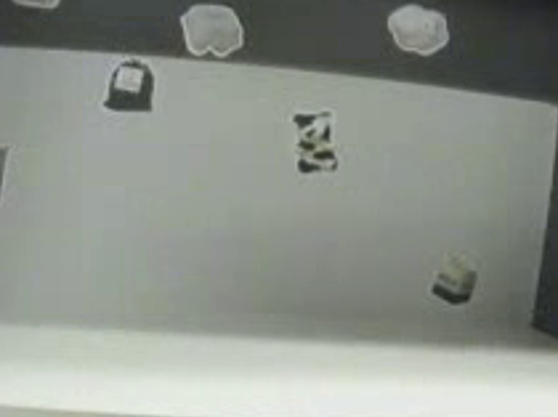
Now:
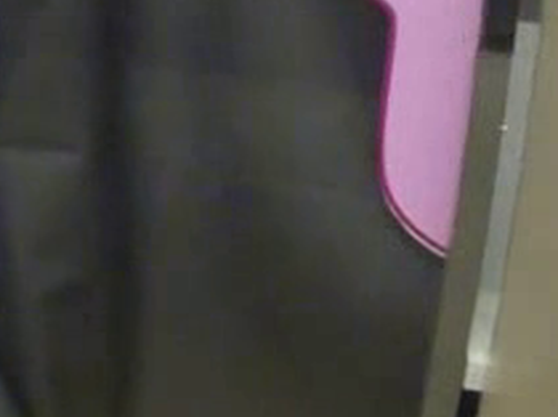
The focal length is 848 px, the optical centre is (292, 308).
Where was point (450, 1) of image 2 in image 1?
out of view
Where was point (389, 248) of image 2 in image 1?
out of view
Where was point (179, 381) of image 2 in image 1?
out of view
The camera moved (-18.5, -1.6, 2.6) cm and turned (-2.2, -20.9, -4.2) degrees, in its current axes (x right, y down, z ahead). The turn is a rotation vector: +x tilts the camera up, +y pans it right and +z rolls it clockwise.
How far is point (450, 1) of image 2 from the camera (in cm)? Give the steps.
In image 1: out of view, so can't triangulate
Depth by eye: about 62.6 cm
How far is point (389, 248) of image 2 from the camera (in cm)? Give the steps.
In image 1: out of view, so can't triangulate
Depth by eye: about 69.3 cm
